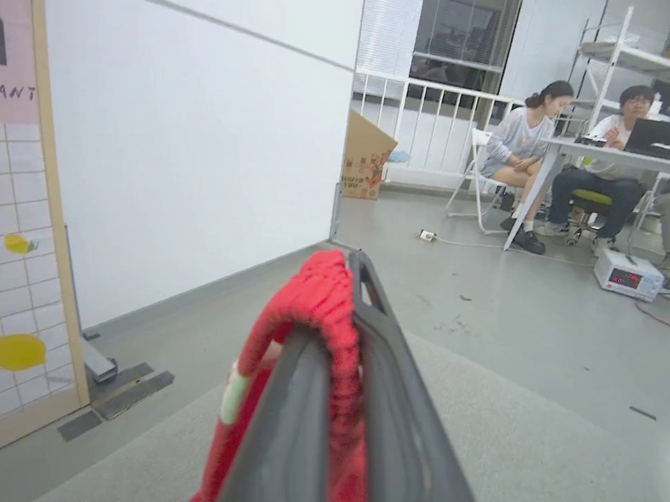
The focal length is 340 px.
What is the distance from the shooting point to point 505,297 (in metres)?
1.658

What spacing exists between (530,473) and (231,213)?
3.376 feet

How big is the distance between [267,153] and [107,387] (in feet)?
2.719

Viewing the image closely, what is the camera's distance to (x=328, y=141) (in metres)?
1.450

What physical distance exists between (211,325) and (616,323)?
1.770 metres

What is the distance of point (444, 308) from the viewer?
1.458 m

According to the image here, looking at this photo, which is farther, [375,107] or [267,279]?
[375,107]

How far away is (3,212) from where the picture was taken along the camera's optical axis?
51.0 centimetres

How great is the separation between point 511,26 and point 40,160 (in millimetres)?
3737

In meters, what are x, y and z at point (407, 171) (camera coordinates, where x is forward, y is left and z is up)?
(3.418, -0.711, 0.805)

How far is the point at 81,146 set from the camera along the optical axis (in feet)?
2.378

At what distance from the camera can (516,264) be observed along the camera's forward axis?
2.068 m

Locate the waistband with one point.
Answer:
(321, 293)

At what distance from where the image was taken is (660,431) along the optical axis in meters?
0.997

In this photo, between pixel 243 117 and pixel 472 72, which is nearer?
pixel 243 117

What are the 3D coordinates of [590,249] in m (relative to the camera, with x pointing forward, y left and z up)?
(2.603, -1.935, 0.009)

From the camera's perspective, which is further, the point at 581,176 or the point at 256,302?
the point at 581,176

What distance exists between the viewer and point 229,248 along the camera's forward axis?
1.202m
